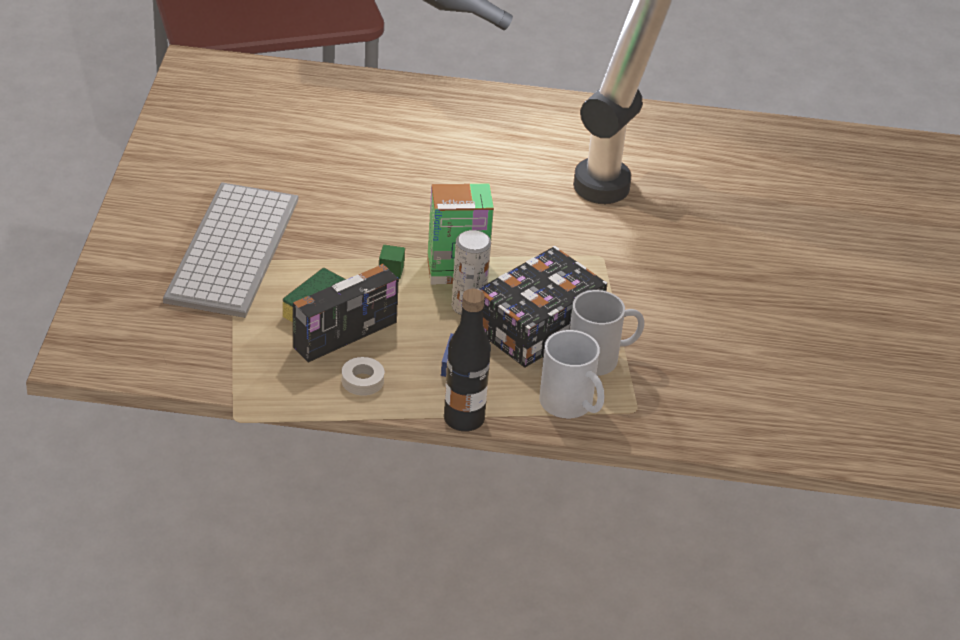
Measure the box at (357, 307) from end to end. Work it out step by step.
Actual span: about 17.1 cm
Endpoints: (293, 335), (397, 290)
Apparent span = sqrt((397 - 293)^2 + (335 - 290)^2) = 113 px
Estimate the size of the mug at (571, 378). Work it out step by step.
Actual span: about 12.6 cm
Endpoints: (571, 330), (571, 417)
Apparent span = 417 - 330 = 87 px
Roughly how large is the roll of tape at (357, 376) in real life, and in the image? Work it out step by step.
Actual span: about 6.0 cm
Endpoints: (342, 376), (383, 376)
Apparent span = 383 - 342 = 41 px
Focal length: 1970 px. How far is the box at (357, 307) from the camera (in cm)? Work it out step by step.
Distance = focal length * actual span / apparent span = 1970 * 17.1 / 113 = 298.1 cm
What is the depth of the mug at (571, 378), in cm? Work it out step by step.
Distance = focal length * actual span / apparent span = 1970 * 12.6 / 87 = 285.3 cm
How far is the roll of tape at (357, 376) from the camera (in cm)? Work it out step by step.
Distance = focal length * actual span / apparent span = 1970 * 6.0 / 41 = 288.3 cm
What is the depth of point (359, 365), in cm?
289.1
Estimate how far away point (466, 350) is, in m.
2.729
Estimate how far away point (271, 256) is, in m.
3.079
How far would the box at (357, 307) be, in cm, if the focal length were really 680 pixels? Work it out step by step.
Distance = focal length * actual span / apparent span = 680 * 17.1 / 113 = 102.9 cm
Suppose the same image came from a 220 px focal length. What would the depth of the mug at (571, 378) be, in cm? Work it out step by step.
Distance = focal length * actual span / apparent span = 220 * 12.6 / 87 = 31.9 cm
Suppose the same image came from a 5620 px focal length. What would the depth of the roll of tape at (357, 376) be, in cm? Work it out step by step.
Distance = focal length * actual span / apparent span = 5620 * 6.0 / 41 = 822.4 cm
